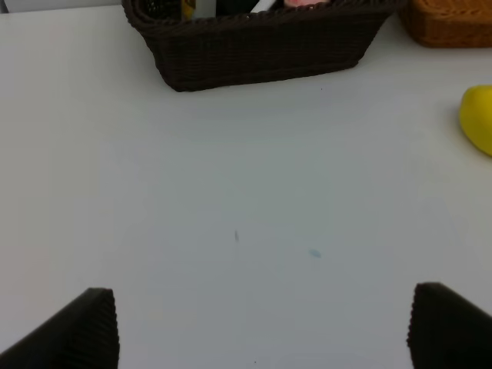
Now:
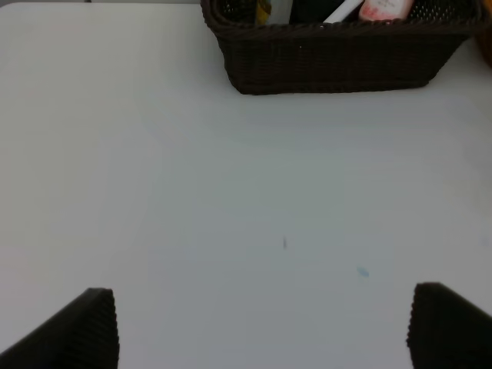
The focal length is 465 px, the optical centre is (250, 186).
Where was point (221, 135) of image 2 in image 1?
[161, 136]
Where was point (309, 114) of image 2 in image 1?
[247, 105]
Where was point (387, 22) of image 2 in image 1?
[311, 7]
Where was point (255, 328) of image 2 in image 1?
[218, 325]
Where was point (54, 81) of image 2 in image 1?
out of view
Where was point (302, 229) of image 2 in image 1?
[253, 220]
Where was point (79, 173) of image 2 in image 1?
[14, 192]
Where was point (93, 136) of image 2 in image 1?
[24, 152]
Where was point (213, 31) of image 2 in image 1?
[138, 30]
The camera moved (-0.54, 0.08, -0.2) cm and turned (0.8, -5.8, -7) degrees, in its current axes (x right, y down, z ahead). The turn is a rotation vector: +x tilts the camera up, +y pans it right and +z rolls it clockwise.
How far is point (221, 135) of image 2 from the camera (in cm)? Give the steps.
Same point in image 1: (161, 136)
Lens distortion: small
Without the rotation = (161, 136) rotated by (-0.8, 5.8, 7) degrees = (215, 136)
Disparity in x = 215 − 221 = -6 px, too small to triangulate
Depth ≈ 48.6 cm
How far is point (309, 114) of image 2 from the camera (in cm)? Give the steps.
Same point in image 1: (247, 105)
Lens distortion: small
Without the rotation = (247, 105) rotated by (-0.8, 5.8, 7) degrees = (304, 114)
Disparity in x = 304 − 309 = -5 px, too small to triangulate
Depth ≈ 51.1 cm
